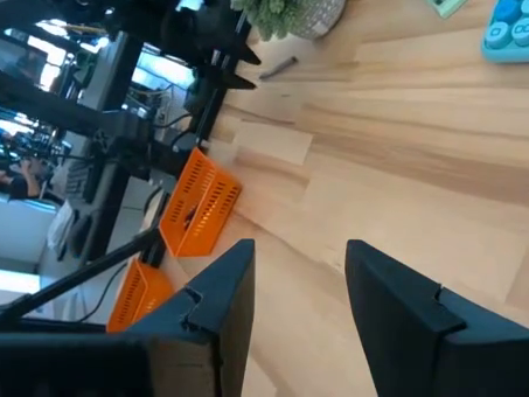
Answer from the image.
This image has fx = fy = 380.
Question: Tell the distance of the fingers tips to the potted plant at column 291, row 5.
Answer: 16.6 inches

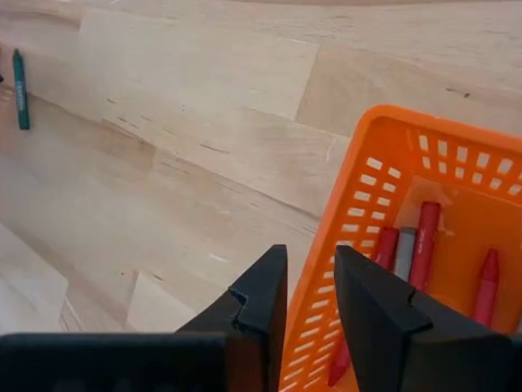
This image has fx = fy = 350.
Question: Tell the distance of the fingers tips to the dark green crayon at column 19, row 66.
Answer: 16.2 inches

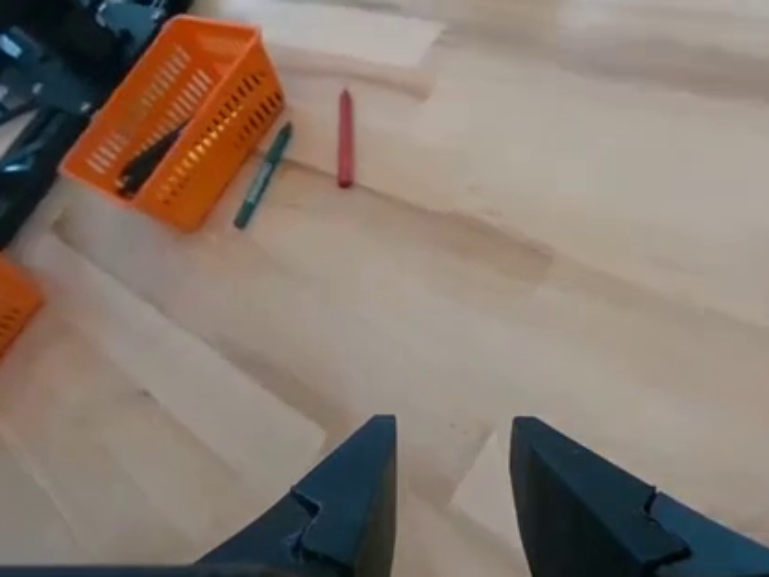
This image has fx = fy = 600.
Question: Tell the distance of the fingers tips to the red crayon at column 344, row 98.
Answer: 14.5 inches

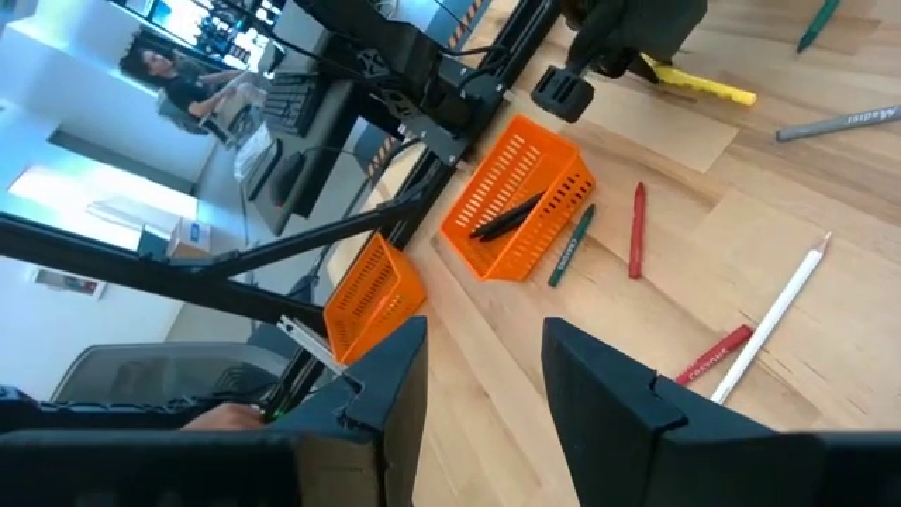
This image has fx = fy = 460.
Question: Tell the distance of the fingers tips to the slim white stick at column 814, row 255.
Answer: 11.4 inches

